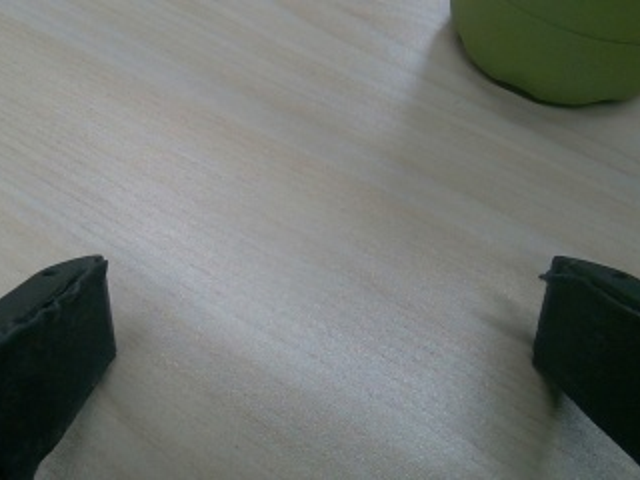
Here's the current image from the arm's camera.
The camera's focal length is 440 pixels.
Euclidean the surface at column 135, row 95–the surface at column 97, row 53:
0.02 m.
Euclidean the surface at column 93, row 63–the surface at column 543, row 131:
0.14 m.
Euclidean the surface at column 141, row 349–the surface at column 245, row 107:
0.07 m.
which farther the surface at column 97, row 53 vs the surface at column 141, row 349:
The surface at column 97, row 53.
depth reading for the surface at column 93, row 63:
0.13 m.
